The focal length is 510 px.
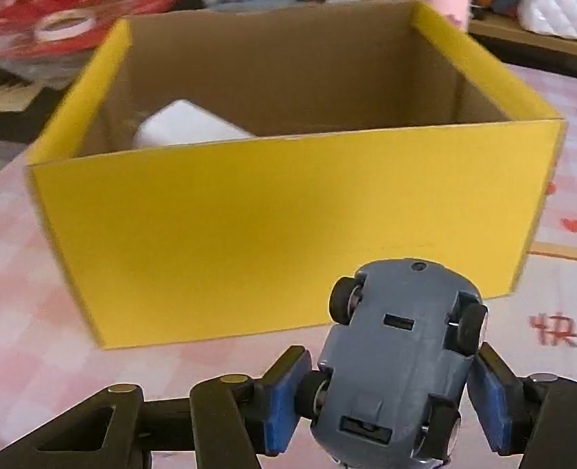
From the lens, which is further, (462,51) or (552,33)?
(552,33)

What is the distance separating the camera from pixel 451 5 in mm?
468

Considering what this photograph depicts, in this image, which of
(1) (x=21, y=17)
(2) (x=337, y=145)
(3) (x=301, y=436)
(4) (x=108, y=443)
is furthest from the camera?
(1) (x=21, y=17)

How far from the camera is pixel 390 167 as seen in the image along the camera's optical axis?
0.211 meters

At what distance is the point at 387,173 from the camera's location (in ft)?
0.698

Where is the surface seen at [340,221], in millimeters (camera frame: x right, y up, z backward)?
(23, 6, -227)

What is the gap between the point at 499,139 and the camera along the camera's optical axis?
207 millimetres

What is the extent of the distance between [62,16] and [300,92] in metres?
0.404

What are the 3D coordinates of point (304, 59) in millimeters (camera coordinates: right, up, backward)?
(9, 136, -385)

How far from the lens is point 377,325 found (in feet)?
0.436

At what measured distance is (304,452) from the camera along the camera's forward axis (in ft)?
0.714

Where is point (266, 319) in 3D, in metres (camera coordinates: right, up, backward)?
(-0.012, -0.044, -0.265)

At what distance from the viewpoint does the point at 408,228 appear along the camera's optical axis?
0.769 feet

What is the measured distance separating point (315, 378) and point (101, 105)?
0.743 feet

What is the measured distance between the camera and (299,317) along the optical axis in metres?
0.268

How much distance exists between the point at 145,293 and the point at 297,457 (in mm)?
104

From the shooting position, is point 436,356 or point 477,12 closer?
point 436,356

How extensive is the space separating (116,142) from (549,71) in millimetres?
546

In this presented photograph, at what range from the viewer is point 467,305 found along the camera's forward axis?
13.0 centimetres

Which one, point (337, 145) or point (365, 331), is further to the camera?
point (337, 145)

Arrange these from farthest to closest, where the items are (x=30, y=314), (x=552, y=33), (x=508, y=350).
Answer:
(x=552, y=33), (x=30, y=314), (x=508, y=350)

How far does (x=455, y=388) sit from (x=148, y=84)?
34.3 centimetres

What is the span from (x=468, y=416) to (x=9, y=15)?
76.0 centimetres
